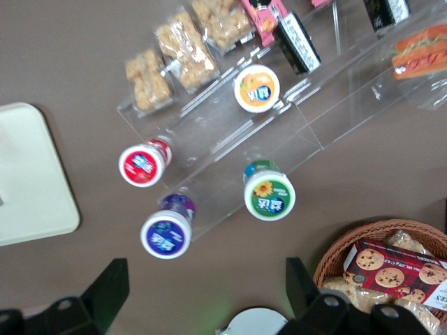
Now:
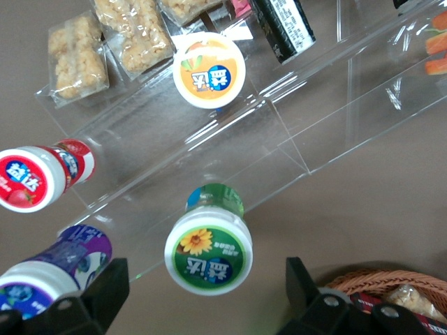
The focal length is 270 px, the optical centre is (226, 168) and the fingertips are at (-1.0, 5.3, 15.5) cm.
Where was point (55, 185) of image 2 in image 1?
[161, 168]
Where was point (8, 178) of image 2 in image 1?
[134, 165]
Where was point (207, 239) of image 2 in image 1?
[270, 187]
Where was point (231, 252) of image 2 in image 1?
[283, 194]
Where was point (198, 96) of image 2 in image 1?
[251, 105]
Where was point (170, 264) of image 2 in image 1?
[248, 204]
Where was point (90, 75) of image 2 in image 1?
[162, 92]
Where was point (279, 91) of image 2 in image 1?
[300, 96]
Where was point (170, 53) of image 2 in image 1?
[217, 73]
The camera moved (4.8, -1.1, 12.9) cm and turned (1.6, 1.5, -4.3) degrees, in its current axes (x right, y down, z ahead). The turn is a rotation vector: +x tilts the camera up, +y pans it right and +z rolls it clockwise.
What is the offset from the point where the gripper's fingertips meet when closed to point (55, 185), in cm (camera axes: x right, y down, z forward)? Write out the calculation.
Match in image 1: (161, 168)
Lens distortion: small
Corrected for the turn = (161, 168) rotated by (-1.6, -1.5, 4.3) degrees = (153, 170)
Parallax in x = 153 - 55 = 98 px
Pixels from centre = 153 - 226 = -73 px
Depth = (focal length * move right - pixels from centre * move ahead) / parallax = (270 * 4.8 - (-73) * 12.9) / 98 = (1296 - (-941.7)) / 98 = 2237.7 / 98 = 22.8 cm
Right of the camera ≈ -14.6 cm
Down from the camera ≈ 1.5 cm
From the fingertips = (right, down, depth) - fingertips = (-14.6, 1.5, 22.8) - (-1.0, 5.3, 15.5) = (-13.6, -3.8, 7.3) cm
Is that point where the fingertips would close? no
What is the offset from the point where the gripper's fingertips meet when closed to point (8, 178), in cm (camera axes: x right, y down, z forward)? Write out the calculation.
Match in image 1: (134, 165)
Lens distortion: small
Corrected for the turn = (134, 165) rotated by (-1.6, -1.5, 4.3) degrees = (126, 165)
Parallax in x = 126 - 8 = 118 px
Pixels from centre = 126 - 226 = -100 px
Depth = (focal length * move right - pixels from centre * move ahead) / parallax = (270 * 4.8 - (-100) * 12.9) / 118 = (1296 - (-1290)) / 118 = 2586 / 118 = 21.9 cm
Right of the camera ≈ -18.0 cm
Down from the camera ≈ 0.8 cm
From the fingertips = (right, down, depth) - fingertips = (-18.0, 0.8, 21.9) - (-1.0, 5.3, 15.5) = (-17.0, -4.5, 6.4) cm
Is that point where the fingertips would close? no
